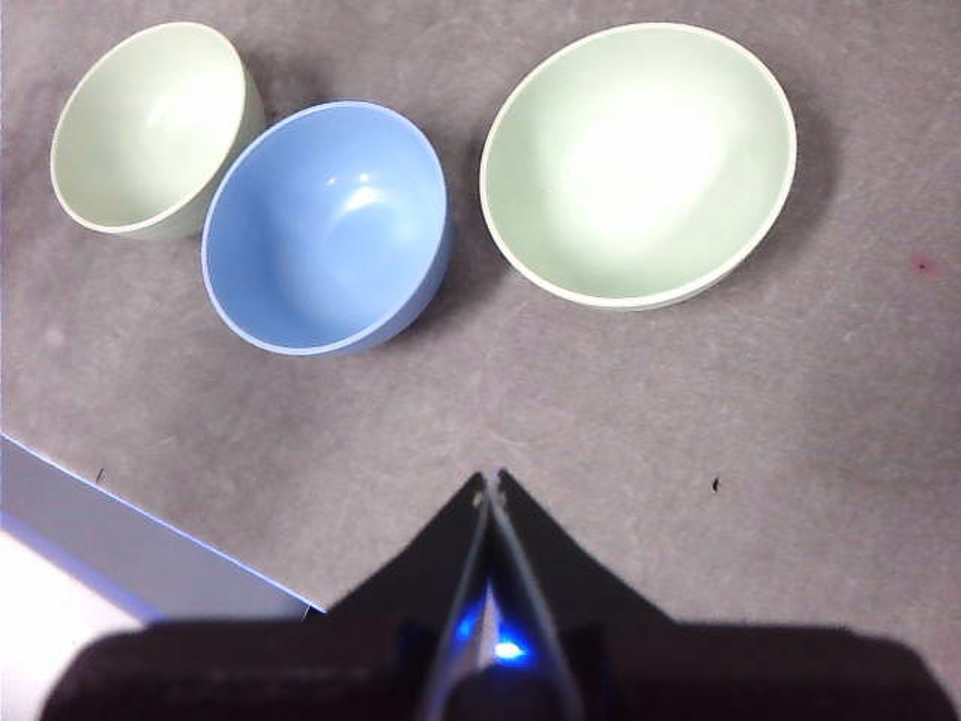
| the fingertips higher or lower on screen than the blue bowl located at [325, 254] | lower |
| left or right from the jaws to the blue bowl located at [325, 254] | left |
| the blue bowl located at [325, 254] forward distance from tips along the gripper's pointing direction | 27.6 centimetres |
